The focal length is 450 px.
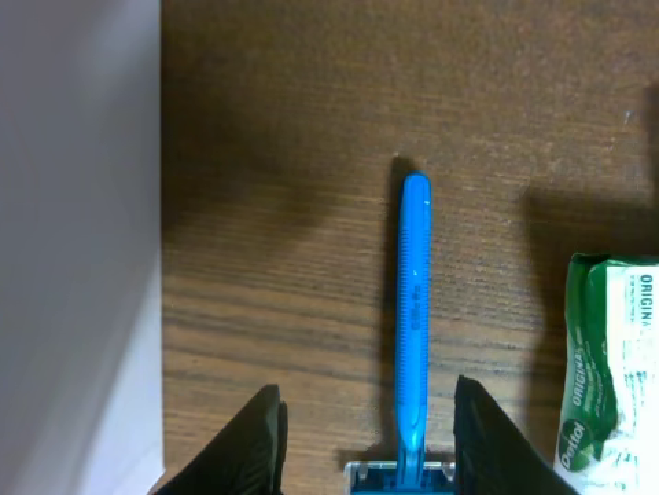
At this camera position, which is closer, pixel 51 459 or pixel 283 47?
pixel 51 459

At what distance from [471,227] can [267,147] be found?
80 millimetres

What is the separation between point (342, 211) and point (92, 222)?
7.9 cm

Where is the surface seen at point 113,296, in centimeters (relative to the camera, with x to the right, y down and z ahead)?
(-6.2, 1.4, 13.1)

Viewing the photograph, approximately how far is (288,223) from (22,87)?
88 millimetres

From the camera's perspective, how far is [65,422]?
0.11 metres

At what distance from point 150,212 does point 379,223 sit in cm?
8.0

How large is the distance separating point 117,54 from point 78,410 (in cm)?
10.0

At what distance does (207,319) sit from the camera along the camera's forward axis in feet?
0.54

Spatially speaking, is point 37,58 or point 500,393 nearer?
point 37,58

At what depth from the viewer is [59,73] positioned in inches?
4.17

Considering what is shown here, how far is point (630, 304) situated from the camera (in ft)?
0.41

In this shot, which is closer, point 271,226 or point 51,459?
point 51,459

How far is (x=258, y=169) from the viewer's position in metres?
0.16

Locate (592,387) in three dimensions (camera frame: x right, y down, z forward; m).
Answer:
(0.084, 0.044, 0.137)

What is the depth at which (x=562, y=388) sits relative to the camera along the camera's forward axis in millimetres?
159

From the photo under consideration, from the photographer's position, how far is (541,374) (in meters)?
0.16

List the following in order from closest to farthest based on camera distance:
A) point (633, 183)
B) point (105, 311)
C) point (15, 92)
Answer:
point (15, 92), point (105, 311), point (633, 183)

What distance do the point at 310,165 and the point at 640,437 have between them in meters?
0.14

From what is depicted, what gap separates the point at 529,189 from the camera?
15.8cm

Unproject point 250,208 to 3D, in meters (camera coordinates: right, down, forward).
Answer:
(-0.028, -0.014, 0.163)

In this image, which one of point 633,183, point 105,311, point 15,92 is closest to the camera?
point 15,92

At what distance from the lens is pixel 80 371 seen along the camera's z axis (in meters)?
0.11
